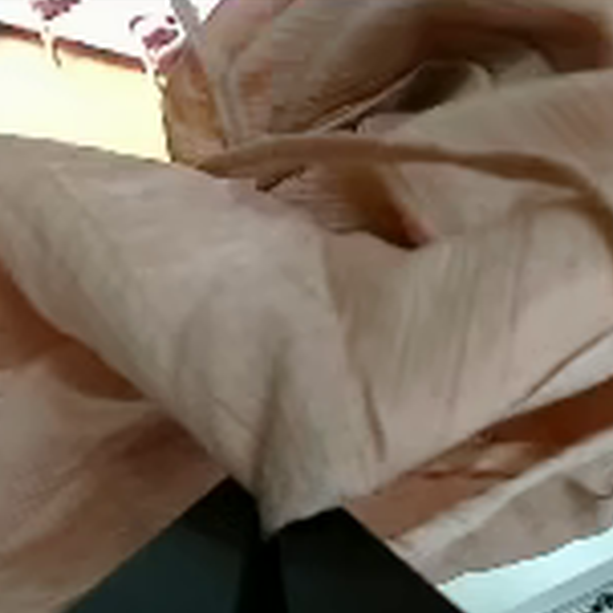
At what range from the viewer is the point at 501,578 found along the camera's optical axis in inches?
16.03

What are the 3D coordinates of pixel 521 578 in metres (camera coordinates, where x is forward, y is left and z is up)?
(0.411, -0.090, -0.114)

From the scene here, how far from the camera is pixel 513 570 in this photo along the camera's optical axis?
16.05 inches

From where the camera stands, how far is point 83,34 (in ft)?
0.945

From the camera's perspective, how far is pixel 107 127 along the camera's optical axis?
29.6 cm

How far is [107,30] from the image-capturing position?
28.9 cm

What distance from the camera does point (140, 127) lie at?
0.298 m

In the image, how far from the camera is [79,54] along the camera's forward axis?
11.38 inches

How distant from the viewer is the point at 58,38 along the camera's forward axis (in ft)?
0.942

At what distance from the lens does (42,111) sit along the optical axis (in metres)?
0.290

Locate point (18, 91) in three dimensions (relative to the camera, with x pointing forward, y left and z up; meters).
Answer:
(0.287, 0.085, 0.064)
